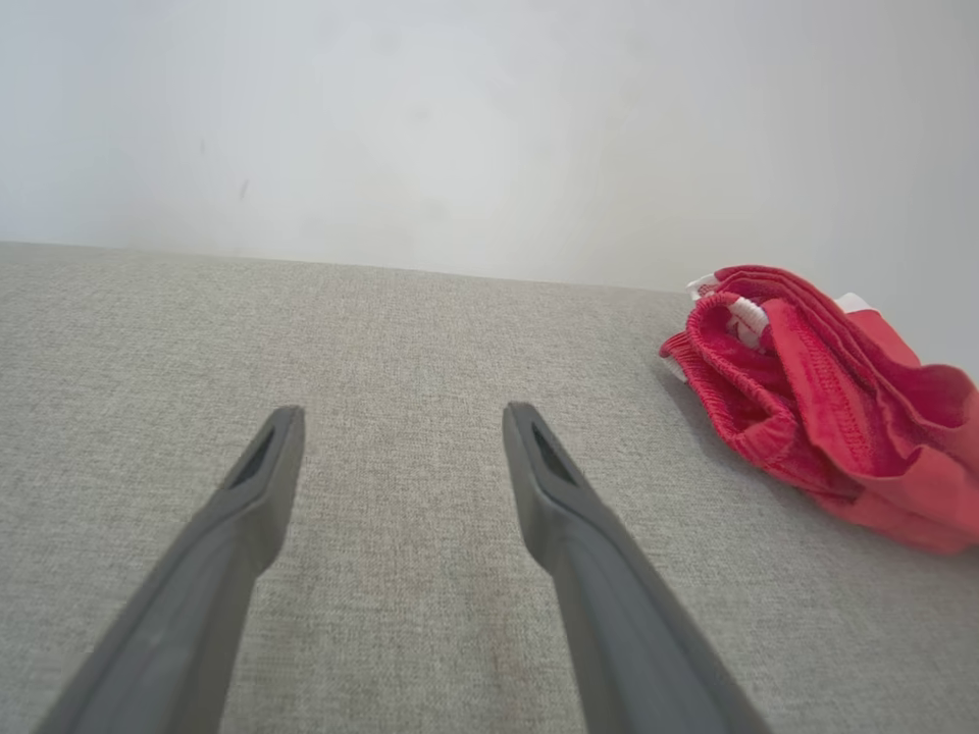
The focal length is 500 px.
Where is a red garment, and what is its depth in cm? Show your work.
Position in the image: (871, 426)
Opposite edges: (835, 514), (929, 365)
Size in pixels = √((929 - 835)² + (514 - 365)²) = 176 px
True size ≈ 5.9 cm
Distance = focal length × true size / size in pixels = 500 × 5.9 / 176 = 16.8 cm
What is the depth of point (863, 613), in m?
0.157
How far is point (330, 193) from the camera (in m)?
0.458
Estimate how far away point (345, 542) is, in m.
0.154
